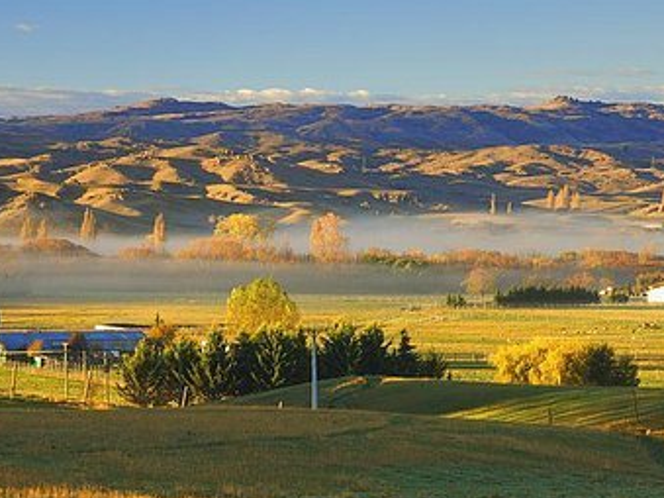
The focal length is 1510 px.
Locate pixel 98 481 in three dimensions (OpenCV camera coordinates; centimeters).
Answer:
(-700, 698, 4519)

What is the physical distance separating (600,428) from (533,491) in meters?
32.2

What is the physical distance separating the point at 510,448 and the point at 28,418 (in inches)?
862

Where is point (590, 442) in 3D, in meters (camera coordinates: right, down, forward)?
(11.25, 8.41, 66.45)

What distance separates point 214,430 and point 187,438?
3848mm

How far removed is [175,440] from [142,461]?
325 inches

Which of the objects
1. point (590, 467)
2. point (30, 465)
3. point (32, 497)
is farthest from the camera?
point (590, 467)

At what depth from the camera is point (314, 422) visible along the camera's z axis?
2716 inches

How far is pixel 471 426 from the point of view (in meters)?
69.7

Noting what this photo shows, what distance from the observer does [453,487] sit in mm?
49677

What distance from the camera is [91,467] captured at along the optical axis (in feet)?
161

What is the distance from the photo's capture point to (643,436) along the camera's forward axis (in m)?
72.2

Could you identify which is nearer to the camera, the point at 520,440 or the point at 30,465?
the point at 30,465

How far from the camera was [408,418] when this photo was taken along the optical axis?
7356 centimetres

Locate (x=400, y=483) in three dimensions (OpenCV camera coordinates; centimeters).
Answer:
(225, 771, 4998)

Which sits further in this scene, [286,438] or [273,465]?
[286,438]

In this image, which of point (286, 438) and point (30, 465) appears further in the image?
point (286, 438)

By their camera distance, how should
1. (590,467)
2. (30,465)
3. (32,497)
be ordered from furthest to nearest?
1. (590,467)
2. (30,465)
3. (32,497)

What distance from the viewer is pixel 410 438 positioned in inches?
2498

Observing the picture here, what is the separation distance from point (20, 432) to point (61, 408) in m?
17.1

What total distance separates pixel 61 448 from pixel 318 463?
31.6 feet

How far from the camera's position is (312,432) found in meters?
64.7

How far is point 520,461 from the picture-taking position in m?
58.9
